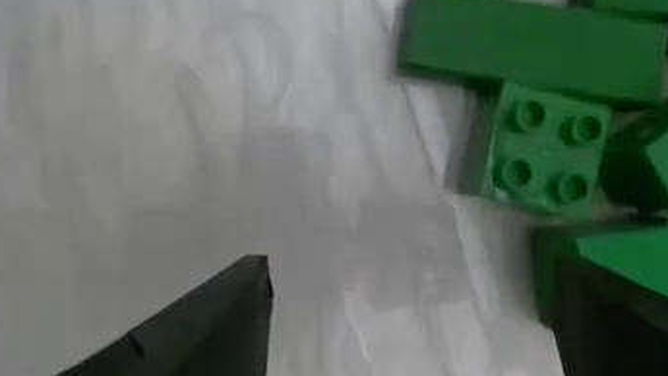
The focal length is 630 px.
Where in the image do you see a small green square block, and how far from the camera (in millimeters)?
[548, 144], 167 millimeters

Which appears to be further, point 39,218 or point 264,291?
point 39,218

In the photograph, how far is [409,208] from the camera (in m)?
0.187

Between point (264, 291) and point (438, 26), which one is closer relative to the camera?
point (264, 291)

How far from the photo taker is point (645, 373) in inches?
3.07

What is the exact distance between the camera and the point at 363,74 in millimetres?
185

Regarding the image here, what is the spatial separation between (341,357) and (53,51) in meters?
0.120

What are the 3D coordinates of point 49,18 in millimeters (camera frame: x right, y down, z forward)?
(-79, -47, 177)

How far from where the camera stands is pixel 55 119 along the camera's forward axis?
0.177 metres

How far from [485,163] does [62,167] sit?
0.117m

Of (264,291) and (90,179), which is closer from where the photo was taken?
(264,291)

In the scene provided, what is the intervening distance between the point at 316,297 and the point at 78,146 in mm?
80

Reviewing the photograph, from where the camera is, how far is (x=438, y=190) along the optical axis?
18.8 centimetres

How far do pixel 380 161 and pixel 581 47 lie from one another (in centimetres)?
6.5

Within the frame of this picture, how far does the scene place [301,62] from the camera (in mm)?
184

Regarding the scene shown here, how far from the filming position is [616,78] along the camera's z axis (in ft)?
0.570

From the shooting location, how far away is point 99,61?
0.178m

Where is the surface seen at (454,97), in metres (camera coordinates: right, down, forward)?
(0.036, -0.027, 0.188)
